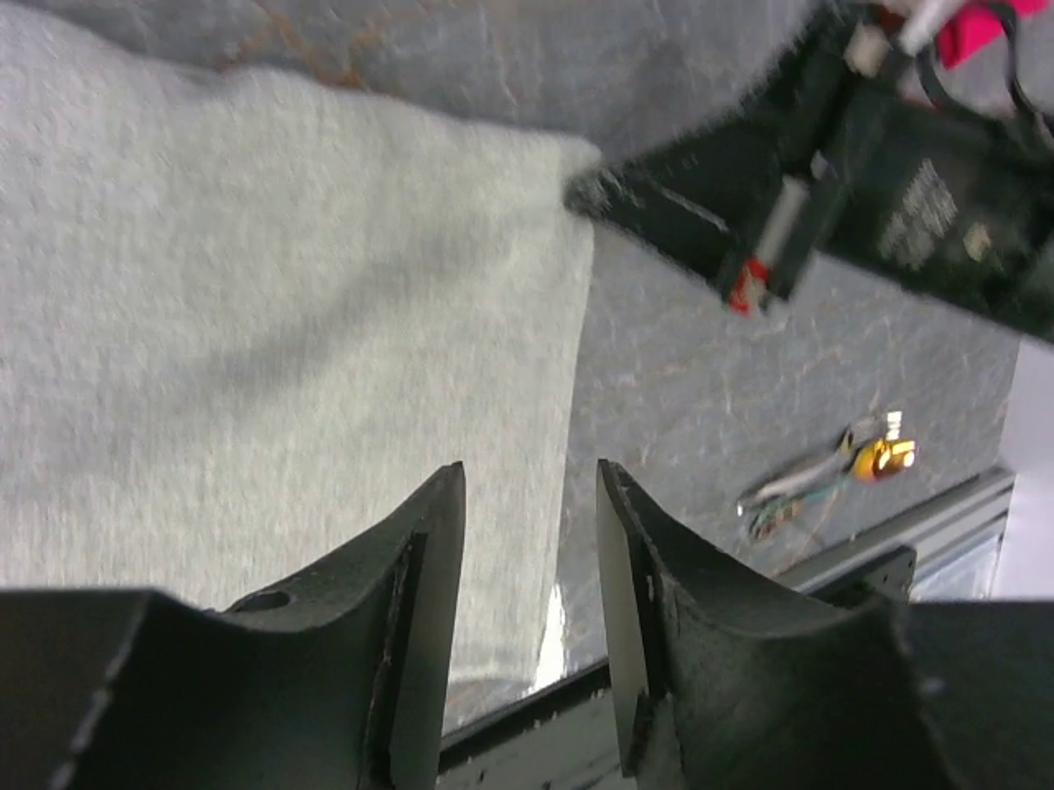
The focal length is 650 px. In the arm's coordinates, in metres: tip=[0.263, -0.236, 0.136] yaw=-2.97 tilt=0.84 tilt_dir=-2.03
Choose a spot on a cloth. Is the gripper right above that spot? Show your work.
Cloth: at (290, 295)
Spot straight below the gripper: (354, 384)
Error right in the image ≈ -0.021 m
Error up in the image ≈ 0.035 m
Image right, in the arm's axes = (cos(yaw), sin(yaw)) = (cos(-2.97), sin(-2.97)) = (-0.985, -0.171)
Image up, in the arm's axes = (-sin(yaw), cos(yaw)) = (0.171, -0.985)
Move = error right · image right + error up · image up = -0.021 · (-0.985, -0.171) + 0.035 · (0.171, -0.985) = (0.027, -0.031) m
Target = tip + move = (0.263, -0.236) + (0.027, -0.031) = (0.290, -0.267) m
Distance to move = √(0.027² + (-0.031)²) = 0.041 m
Lined up (within 0.02 m)? 0.041 ≥ 0.02, so no
